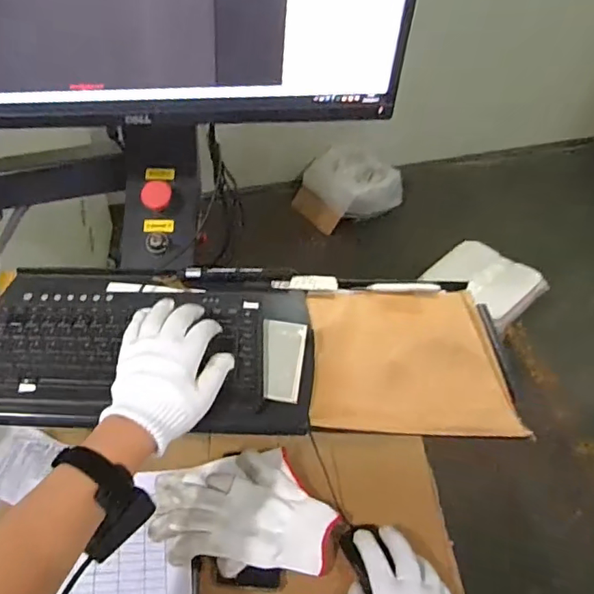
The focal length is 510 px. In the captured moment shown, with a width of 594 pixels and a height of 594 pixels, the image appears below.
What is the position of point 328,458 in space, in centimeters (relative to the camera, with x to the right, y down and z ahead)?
(3.6, 21.2, 66.9)

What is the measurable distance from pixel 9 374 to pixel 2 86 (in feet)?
1.01

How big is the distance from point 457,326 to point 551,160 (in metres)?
1.72

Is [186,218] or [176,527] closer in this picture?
[176,527]

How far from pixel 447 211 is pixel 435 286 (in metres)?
1.61

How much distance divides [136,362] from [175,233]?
263 mm

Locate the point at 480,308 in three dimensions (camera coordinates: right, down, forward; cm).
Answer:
(20.7, 1.8, 65.5)

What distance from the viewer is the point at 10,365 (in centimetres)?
50.6

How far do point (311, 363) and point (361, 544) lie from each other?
0.21m

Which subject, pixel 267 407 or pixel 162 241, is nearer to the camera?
pixel 267 407

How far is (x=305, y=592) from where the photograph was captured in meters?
0.56

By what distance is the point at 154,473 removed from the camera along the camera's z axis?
63.6 centimetres

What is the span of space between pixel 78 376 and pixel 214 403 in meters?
0.16

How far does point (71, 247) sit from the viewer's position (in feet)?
4.76

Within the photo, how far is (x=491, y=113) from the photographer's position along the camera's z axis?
2458 mm

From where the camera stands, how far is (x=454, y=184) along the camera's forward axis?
2.17m

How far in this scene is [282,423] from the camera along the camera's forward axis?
492 millimetres

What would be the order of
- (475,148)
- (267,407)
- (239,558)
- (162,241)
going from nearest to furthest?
1. (267,407)
2. (239,558)
3. (162,241)
4. (475,148)

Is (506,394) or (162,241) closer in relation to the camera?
(506,394)

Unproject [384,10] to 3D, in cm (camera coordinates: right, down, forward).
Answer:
(7.7, -27.0, 53.2)

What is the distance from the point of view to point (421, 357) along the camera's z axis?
0.58 meters

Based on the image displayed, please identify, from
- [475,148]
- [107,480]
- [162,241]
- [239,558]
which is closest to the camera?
[107,480]

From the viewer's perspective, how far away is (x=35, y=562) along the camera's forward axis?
12.16 inches
